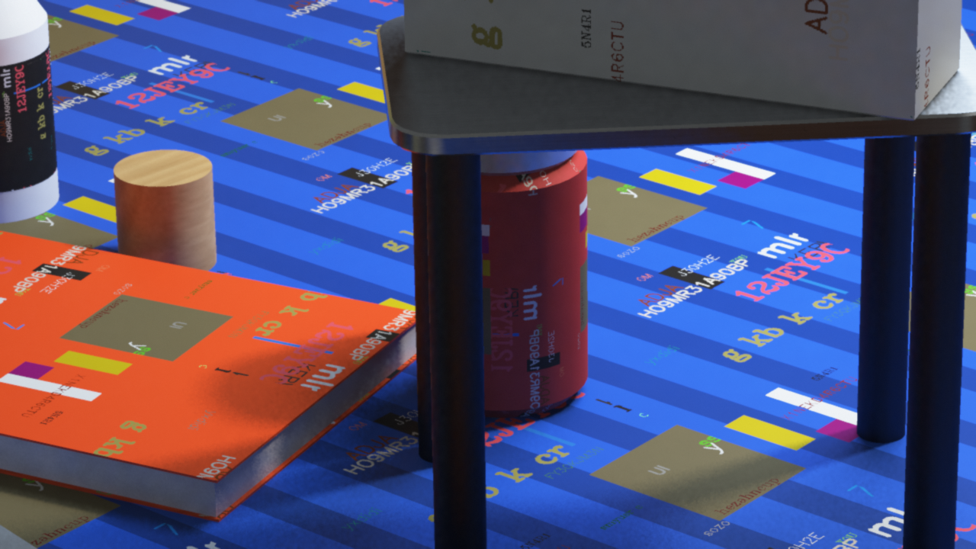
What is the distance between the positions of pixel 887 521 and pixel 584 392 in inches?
6.35

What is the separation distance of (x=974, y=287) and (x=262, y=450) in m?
0.344

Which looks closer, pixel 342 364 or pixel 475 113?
pixel 475 113

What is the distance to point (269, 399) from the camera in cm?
147.4

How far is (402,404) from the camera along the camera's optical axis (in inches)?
59.43

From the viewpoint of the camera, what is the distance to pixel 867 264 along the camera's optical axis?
1445 mm

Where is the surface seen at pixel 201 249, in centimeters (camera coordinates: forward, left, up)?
(162.9, 12.5, 1.1)

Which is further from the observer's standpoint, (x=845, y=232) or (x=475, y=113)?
(x=845, y=232)

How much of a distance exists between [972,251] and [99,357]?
1.296 feet

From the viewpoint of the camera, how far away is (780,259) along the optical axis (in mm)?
1639

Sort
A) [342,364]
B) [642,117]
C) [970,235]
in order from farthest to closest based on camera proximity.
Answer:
[970,235], [342,364], [642,117]

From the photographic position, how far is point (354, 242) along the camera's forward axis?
1663 millimetres

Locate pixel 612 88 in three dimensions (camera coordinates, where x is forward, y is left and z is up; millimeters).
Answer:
(1332, -44, 66)

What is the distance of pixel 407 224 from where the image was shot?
1.681 m

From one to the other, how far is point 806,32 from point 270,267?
0.405 m

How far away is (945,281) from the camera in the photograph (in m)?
1.332

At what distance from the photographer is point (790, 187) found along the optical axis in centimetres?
171.4

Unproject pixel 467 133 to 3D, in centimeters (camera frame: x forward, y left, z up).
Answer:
(129.3, 0.7, 4.9)

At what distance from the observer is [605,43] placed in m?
1.333

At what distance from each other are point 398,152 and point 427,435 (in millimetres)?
327

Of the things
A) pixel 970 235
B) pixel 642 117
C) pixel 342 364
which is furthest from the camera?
pixel 970 235

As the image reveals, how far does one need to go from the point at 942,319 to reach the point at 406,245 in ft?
1.244

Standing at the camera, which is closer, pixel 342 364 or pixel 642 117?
pixel 642 117
